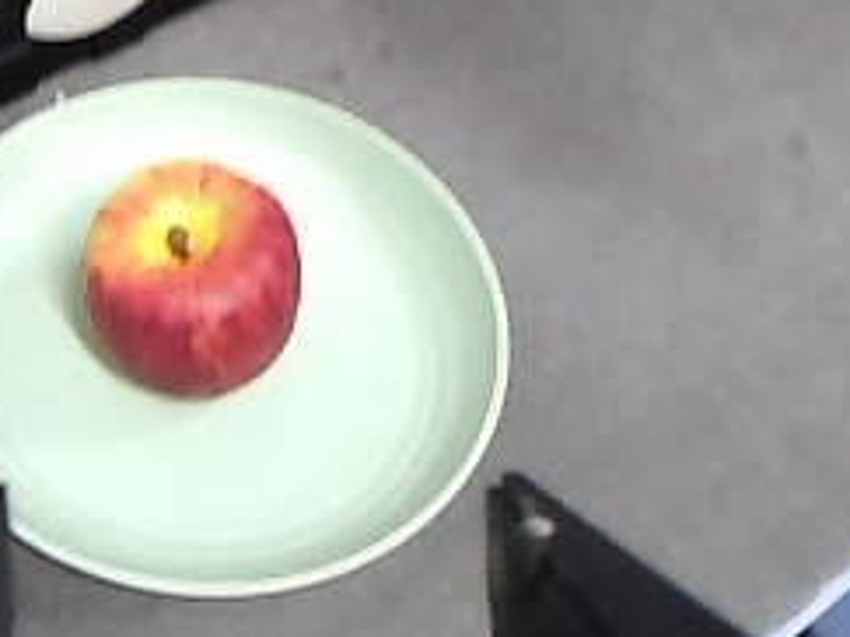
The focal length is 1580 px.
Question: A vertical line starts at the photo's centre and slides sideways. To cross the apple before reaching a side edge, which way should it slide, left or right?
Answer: Left

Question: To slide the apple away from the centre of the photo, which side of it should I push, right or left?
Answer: Right

